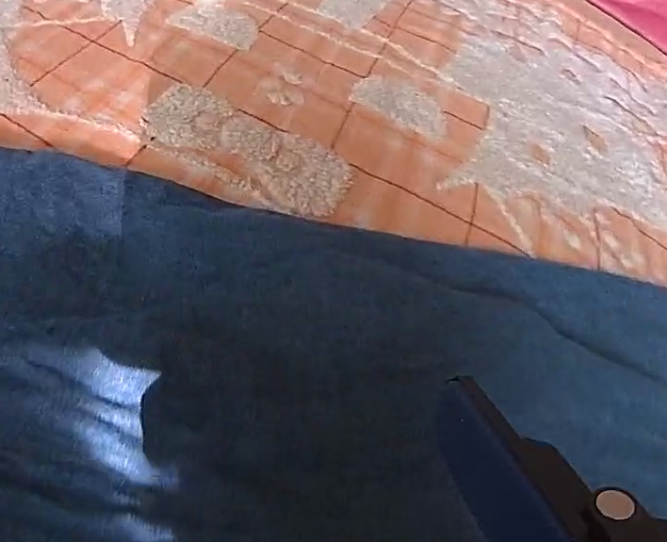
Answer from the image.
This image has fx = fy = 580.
- Who's closer to the camera, pixel x=83, y=418 or pixel x=663, y=428?
- pixel x=83, y=418
- What's nearer the camera in this picture, pixel x=86, y=451 or pixel x=662, y=318?
- pixel x=86, y=451
- Tell me how far into the scene pixel x=559, y=236 sits, measured from the camera.
- 28.1 cm
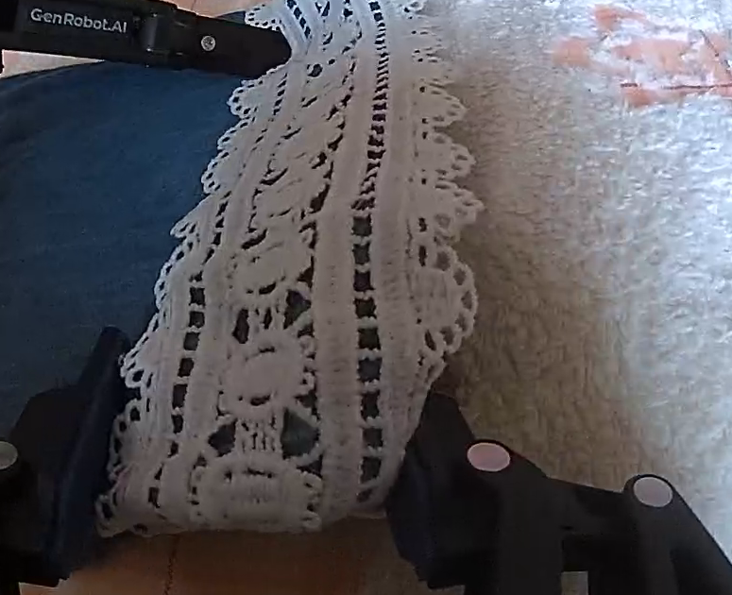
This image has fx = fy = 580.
- Who's closer to the camera, pixel x=376, y=491 or pixel x=476, y=347?
- pixel x=376, y=491
- What's nearer the camera in this picture, pixel x=719, y=106 or pixel x=444, y=407?
- pixel x=444, y=407
- Tell me how far into the scene pixel x=221, y=390 sits, measured from the camera.
- 9.0 cm
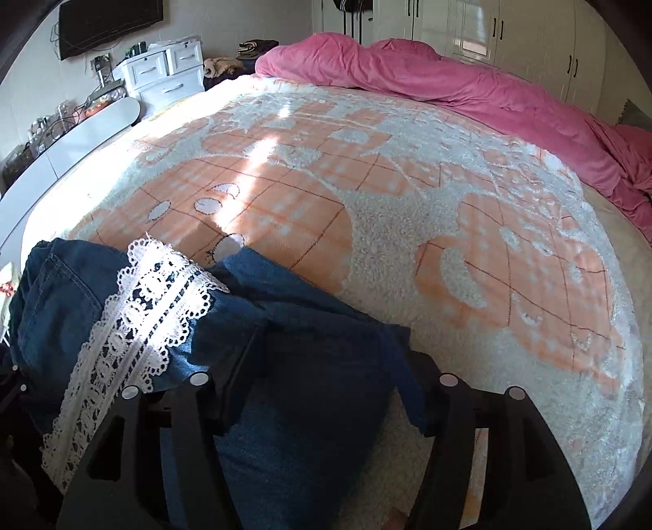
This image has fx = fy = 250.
- Who's closer to the camera, pixel x=385, y=270 or pixel x=177, y=286?
- pixel x=177, y=286
- What's nearer the camera in this picture, pixel x=229, y=270 or pixel x=335, y=272?
- pixel x=229, y=270
- Tell me how far into the scene pixel x=177, y=283 sits, measured from the camera.
- 11.9 cm
